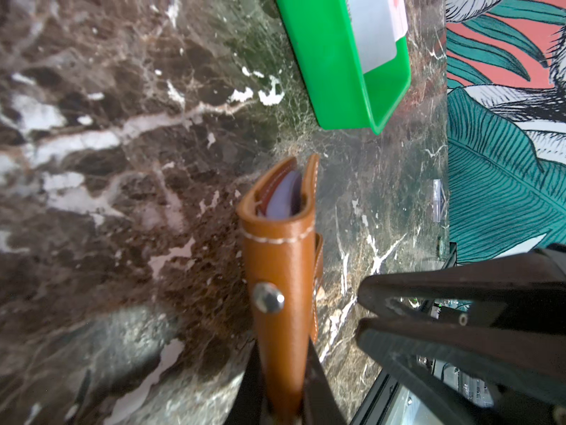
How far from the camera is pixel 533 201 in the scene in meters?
0.512

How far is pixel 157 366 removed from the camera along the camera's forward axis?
3.70 inches

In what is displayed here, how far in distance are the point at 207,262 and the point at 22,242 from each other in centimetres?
5.8

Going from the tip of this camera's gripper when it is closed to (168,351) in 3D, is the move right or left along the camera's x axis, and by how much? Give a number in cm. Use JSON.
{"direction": "left", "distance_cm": 4.5}

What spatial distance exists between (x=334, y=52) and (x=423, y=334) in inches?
5.15

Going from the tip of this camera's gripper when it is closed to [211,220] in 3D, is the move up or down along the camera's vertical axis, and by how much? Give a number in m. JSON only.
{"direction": "up", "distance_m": 0.045}

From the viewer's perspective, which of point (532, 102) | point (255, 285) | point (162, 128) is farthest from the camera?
point (532, 102)

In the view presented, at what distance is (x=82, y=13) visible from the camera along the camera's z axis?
73mm

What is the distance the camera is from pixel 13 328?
6.6cm

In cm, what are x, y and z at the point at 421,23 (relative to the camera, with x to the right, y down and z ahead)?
(21.5, -27.4, 36.0)

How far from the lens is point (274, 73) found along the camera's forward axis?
0.441ft

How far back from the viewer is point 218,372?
114 millimetres

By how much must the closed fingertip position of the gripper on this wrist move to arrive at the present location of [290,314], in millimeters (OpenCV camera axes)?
(3, -27, -43)

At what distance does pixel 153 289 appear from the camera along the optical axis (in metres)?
0.092

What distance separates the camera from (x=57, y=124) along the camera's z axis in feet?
0.230

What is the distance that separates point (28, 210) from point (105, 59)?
0.165 ft

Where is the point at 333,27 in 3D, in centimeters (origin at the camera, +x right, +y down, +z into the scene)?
(2.6, -8.8, 11.8)

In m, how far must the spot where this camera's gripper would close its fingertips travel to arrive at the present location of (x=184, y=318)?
0.041

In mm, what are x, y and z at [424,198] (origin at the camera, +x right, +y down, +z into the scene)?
(229, -23, 387)

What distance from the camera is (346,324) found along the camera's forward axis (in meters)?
0.205

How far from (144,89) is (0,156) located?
0.045 metres

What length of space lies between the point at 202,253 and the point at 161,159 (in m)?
0.040

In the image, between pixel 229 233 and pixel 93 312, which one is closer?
pixel 93 312

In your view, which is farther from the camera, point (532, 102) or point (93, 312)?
point (532, 102)

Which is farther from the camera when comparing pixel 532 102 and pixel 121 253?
pixel 532 102

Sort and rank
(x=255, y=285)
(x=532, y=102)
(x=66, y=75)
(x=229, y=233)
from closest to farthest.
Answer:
(x=255, y=285) → (x=66, y=75) → (x=229, y=233) → (x=532, y=102)
